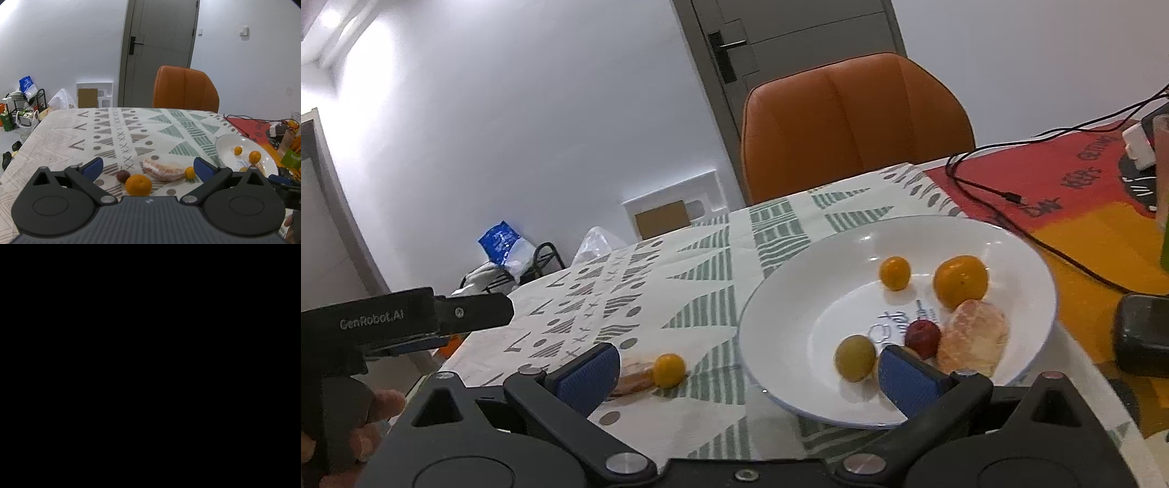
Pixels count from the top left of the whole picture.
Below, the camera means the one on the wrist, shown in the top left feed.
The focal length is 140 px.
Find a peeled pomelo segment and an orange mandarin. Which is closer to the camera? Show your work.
Peeled pomelo segment: at (163, 169), depth ≈ 24.3 cm
Orange mandarin: at (138, 185), depth ≈ 19.4 cm
Comparison: 19.4 < 24.3
Closer: orange mandarin
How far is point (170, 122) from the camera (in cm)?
43.5
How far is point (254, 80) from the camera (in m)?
0.750
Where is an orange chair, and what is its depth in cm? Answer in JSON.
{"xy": [185, 90], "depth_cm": 79.5}
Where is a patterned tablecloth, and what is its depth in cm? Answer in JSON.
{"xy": [116, 131], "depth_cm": 35.4}
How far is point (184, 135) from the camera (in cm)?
38.2
